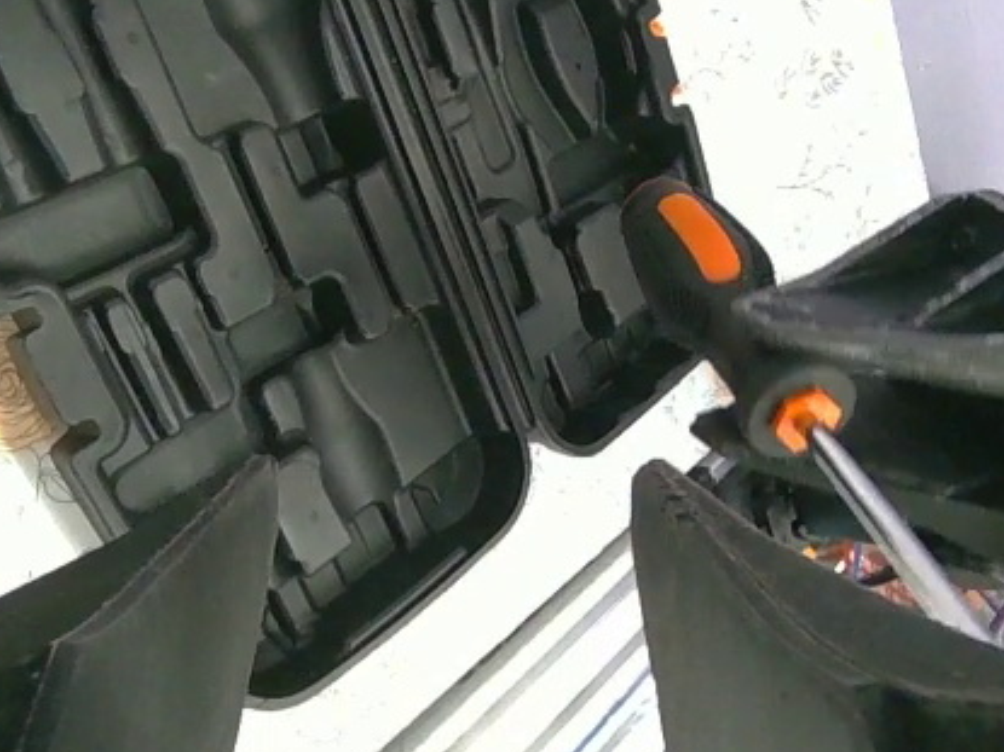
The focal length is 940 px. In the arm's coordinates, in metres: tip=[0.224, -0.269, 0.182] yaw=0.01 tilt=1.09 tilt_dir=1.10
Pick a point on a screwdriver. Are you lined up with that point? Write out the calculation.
Screwdriver: pixel (695, 255)
Going straight down, the gripper lands at: (113, 433)
Error right in the picture ≈ 0.091 m
Error up in the picture ≈ 0.045 m
Picture right, in the arm's axes = (cos(yaw), sin(yaw)) = (cos(0.01), sin(0.01)) = (1.000, 0.010)
Picture up, in the arm's axes = (-sin(yaw), cos(yaw)) = (-0.010, 1.000)
Move = error right · picture right + error up · picture up = 0.091 · (1.000, 0.010) + 0.045 · (-0.010, 1.000) = (0.091, 0.046) m
Target = tip + move = (0.224, -0.269) + (0.091, 0.046) = (0.315, -0.223) m
Distance to move = √(0.091² + 0.046²) = 0.102 m
Lined up (within 0.02 m)? 0.102 ≥ 0.02, so no
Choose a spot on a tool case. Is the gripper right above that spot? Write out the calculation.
Tool case: pixel (281, 136)
Going straight down, the gripper lands at: (113, 433)
Error right in the picture ≈ 0.058 m
Error up in the picture ≈ 0.093 m
Picture right, in the arm's axes = (cos(yaw), sin(yaw)) = (cos(0.01), sin(0.01)) = (1.000, 0.010)
Picture up, in the arm's axes = (-sin(yaw), cos(yaw)) = (-0.010, 1.000)
Move = error right · picture right + error up · picture up = 0.058 · (1.000, 0.010) + 0.093 · (-0.010, 1.000) = (0.057, 0.094) m
Target = tip + move = (0.224, -0.269) + (0.057, 0.094) = (0.281, -0.175) m
Distance to move = √(0.057² + 0.094²) = 0.110 m
Lined up (within 0.02 m)? 0.110 ≥ 0.02, so no
